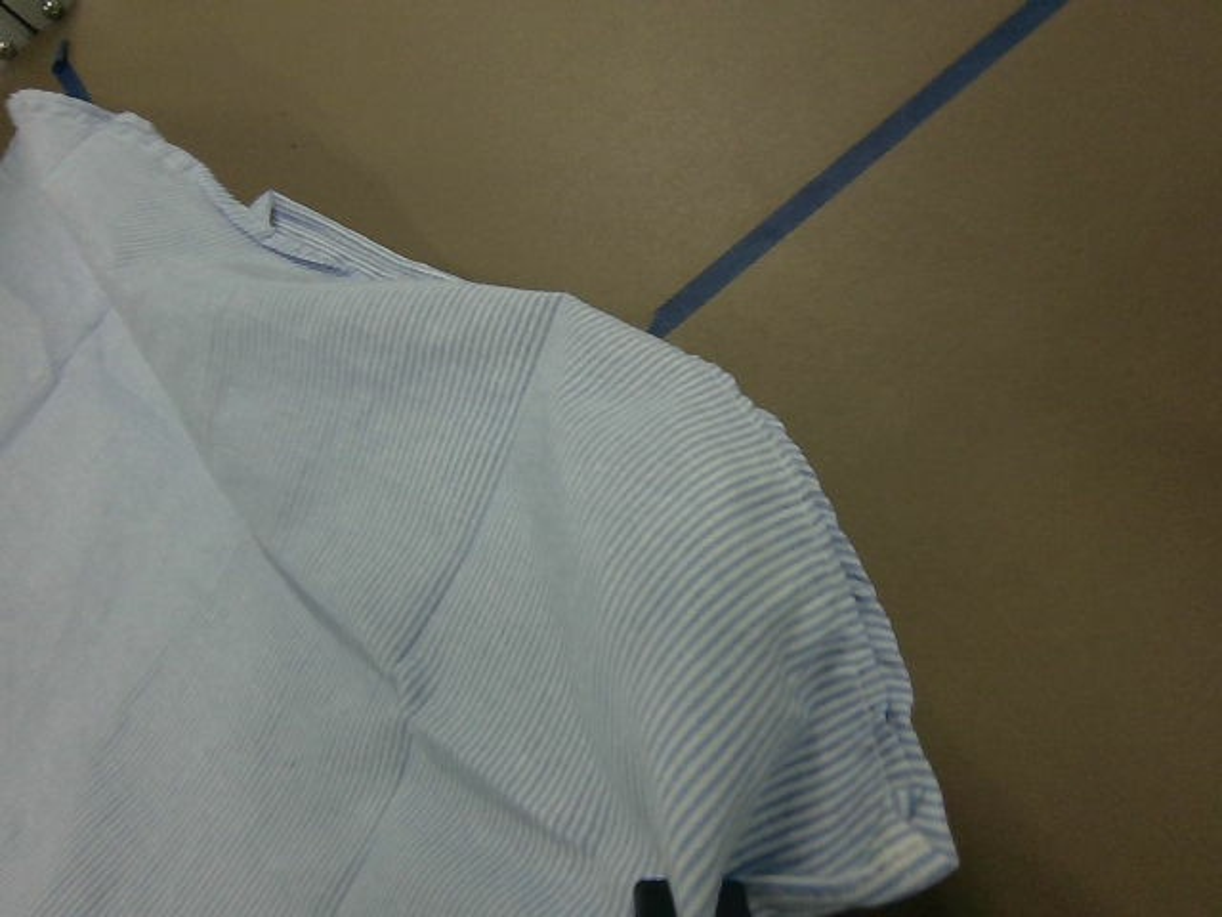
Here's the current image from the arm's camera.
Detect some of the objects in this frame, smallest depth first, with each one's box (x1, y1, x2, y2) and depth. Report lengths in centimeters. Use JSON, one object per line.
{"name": "blue striped cloth", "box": [0, 90, 955, 917], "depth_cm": 24.5}
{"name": "blue tape strip", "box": [52, 40, 92, 101], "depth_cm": 45.5}

